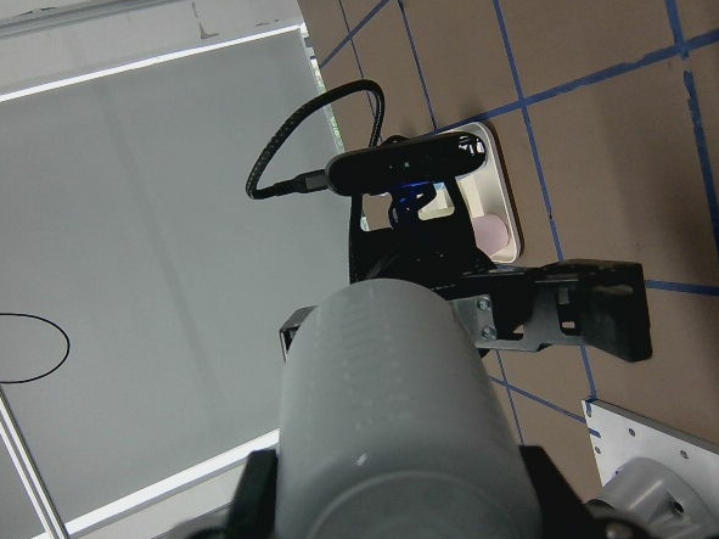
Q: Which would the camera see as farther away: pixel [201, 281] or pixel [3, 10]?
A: Probably pixel [201, 281].
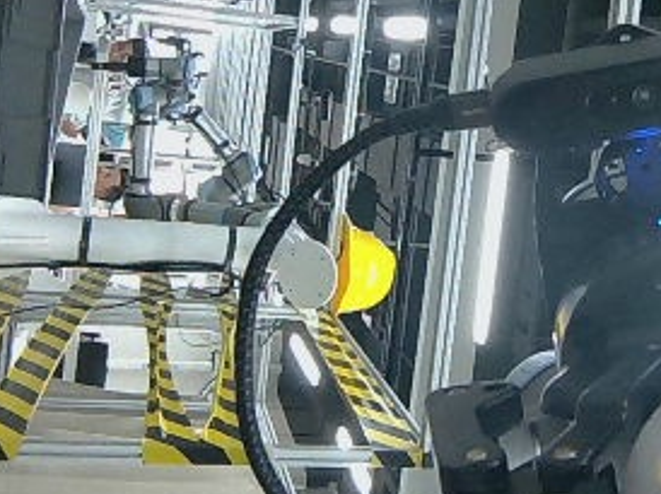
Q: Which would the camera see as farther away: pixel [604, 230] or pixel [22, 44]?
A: Probably pixel [22, 44].
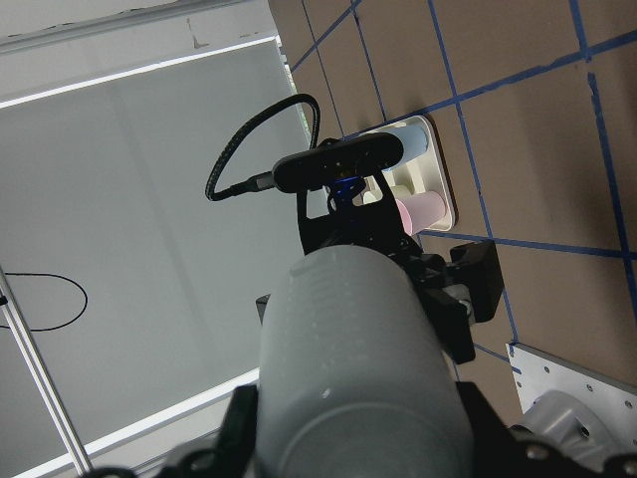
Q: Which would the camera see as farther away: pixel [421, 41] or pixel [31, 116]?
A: Probably pixel [31, 116].
